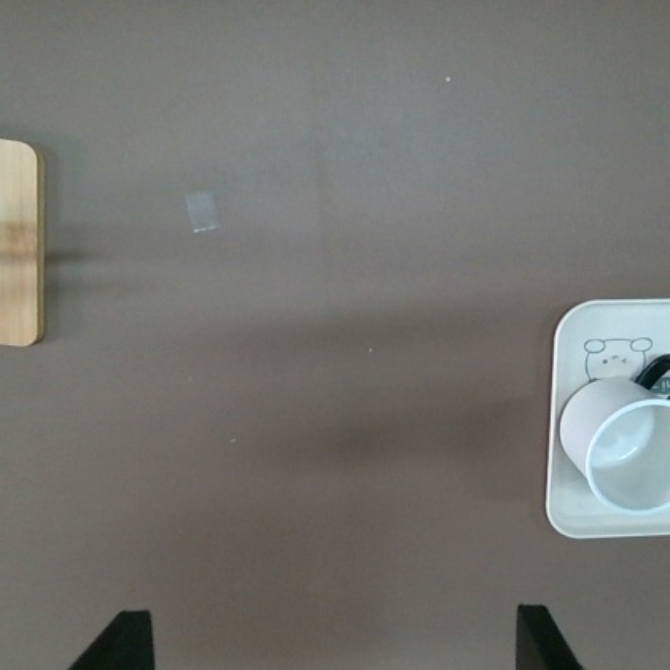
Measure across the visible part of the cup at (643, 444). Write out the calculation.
Actual size: about 11.1 cm
Edge pixels: (618, 378), (667, 506)
Size in the image = sqrt((667 - 618)^2 + (506 - 378)^2) = 137 px
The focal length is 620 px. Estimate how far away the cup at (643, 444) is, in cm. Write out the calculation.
Distance = focal length * actual size / size in the image = 620 * 11.1 / 137 = 50.2 cm
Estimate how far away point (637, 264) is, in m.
0.513
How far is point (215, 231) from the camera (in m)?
0.494
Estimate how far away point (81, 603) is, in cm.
57.7
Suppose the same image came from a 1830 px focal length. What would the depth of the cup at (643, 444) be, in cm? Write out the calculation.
Distance = focal length * actual size / size in the image = 1830 * 11.1 / 137 = 148.3 cm
